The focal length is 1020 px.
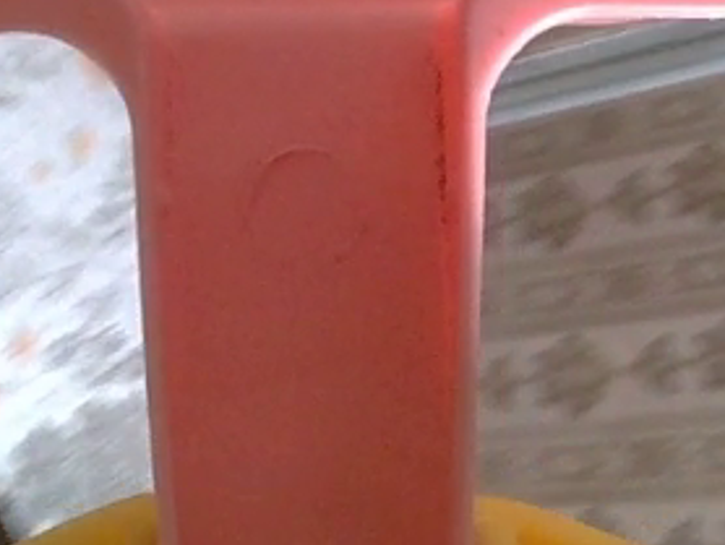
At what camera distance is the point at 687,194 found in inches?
33.48

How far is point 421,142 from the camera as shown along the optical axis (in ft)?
0.24

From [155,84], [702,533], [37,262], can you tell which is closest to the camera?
[155,84]

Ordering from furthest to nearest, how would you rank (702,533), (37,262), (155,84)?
(702,533)
(37,262)
(155,84)

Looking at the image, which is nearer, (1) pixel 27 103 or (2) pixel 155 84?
(2) pixel 155 84

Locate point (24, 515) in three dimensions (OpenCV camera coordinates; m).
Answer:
(-0.173, 0.124, 0.523)

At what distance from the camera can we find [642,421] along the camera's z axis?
33.02 inches

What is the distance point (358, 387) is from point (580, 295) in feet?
2.70

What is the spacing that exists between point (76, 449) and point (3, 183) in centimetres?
15.2

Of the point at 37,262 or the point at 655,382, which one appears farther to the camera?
the point at 655,382

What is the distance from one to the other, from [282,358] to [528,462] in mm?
829

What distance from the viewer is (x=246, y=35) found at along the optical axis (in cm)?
7.1

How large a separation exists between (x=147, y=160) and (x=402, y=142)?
0.02 metres

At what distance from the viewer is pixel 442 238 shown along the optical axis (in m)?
0.07

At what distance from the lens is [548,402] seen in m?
0.88

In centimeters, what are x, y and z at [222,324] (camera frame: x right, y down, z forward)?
(-1.0, 0.4, 7.3)

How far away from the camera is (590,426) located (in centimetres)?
85.7

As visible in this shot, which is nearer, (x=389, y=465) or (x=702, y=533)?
(x=389, y=465)

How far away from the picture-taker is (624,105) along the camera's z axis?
34.92 inches

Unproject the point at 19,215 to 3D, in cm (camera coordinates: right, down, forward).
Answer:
(-18.8, -3.1, 54.7)

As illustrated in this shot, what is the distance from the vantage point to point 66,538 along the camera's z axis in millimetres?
84

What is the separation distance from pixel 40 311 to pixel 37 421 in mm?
59

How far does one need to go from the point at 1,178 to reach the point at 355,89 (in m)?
0.51
